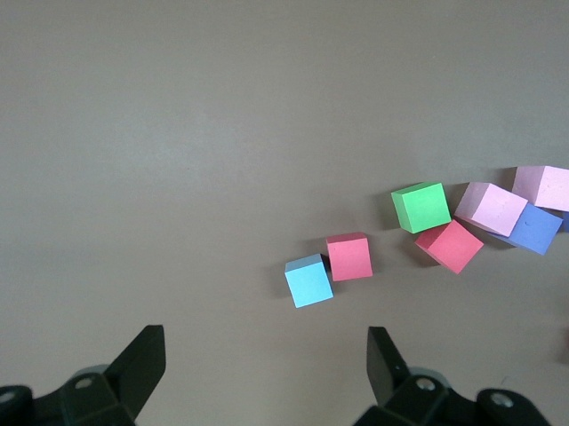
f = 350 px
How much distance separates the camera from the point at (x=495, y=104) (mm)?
about 550 millimeters
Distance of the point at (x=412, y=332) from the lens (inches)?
about 23.4 inches
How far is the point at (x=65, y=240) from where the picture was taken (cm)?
about 59.0 centimeters
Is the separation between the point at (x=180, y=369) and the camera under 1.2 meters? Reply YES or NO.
YES
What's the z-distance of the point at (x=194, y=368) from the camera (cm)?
about 61.0 centimeters
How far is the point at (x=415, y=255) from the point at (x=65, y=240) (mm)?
about 599 millimeters
